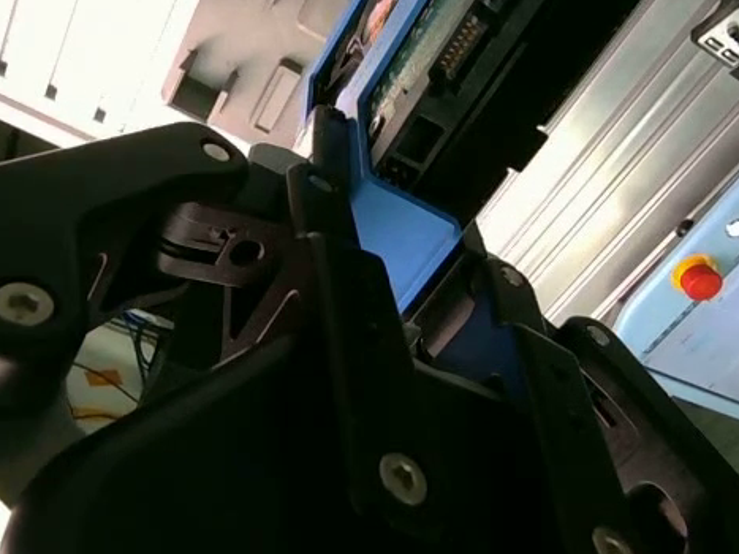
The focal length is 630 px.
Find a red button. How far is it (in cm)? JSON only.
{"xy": [698, 280], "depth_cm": 49.7}
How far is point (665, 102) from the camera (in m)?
0.485
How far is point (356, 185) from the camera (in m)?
0.133
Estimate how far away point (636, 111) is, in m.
0.489
